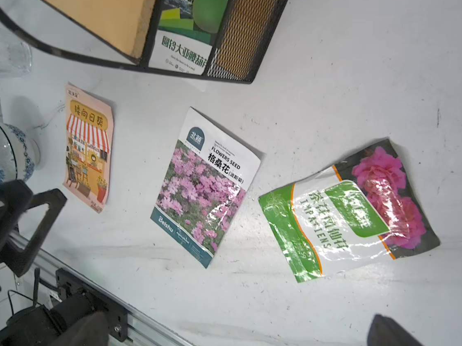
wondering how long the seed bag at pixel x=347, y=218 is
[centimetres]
14 centimetres

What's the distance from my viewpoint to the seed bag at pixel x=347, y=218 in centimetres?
28 centimetres

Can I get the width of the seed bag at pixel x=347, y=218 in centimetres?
10 centimetres

